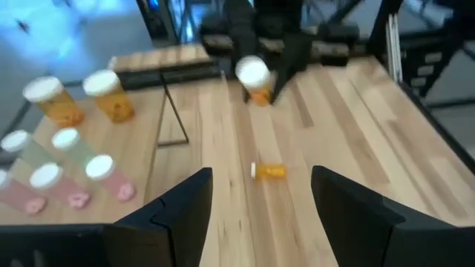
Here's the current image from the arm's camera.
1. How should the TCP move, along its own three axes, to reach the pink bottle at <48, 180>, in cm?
19.6 to the left / 6.4 down / 10.4 forward
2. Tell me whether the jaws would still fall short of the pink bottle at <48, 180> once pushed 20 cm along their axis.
No.
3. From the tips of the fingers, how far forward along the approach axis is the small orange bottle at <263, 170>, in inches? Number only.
11.5
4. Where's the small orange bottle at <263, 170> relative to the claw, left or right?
right
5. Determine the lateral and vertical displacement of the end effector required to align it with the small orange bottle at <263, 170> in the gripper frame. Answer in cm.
3.1 to the right / 15.4 down
